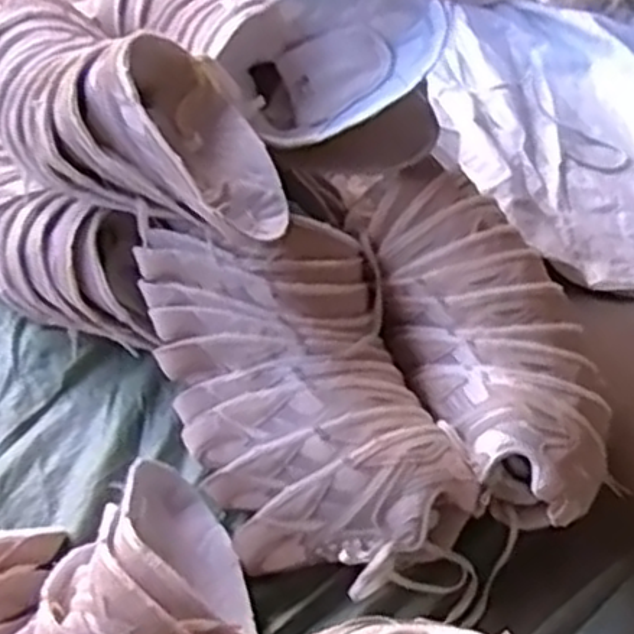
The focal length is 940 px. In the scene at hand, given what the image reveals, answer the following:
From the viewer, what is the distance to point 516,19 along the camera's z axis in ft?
4.861

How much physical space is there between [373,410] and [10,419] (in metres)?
0.431

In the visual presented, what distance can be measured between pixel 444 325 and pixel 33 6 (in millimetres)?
583

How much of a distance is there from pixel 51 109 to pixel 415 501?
0.499m

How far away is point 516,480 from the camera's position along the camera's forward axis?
33.41 inches

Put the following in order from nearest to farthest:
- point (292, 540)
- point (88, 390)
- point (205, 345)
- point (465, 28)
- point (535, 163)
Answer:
point (292, 540)
point (205, 345)
point (88, 390)
point (535, 163)
point (465, 28)

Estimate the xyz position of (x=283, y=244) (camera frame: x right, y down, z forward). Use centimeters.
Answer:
(-3.1, -6.8, 89.9)

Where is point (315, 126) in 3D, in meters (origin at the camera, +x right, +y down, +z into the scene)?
(-0.001, -0.199, 0.997)

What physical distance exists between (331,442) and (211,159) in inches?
11.85

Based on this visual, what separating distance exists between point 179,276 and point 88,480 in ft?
0.780

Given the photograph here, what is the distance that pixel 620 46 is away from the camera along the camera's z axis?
136.6cm

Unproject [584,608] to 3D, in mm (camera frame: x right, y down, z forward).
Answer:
(247, 270, 846)

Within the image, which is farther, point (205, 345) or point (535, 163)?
point (535, 163)

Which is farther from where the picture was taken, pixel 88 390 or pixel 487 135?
pixel 487 135

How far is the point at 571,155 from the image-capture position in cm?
129.6

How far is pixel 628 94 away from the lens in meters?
1.333

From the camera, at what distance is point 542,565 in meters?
0.880

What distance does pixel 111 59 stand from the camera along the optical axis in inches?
34.90

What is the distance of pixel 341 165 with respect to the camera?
97.5cm

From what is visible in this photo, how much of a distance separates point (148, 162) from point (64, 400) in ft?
1.140

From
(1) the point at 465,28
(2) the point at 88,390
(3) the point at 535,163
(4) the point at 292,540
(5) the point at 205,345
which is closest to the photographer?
(4) the point at 292,540

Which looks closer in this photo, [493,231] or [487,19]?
[493,231]

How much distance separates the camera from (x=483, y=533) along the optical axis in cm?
86.7
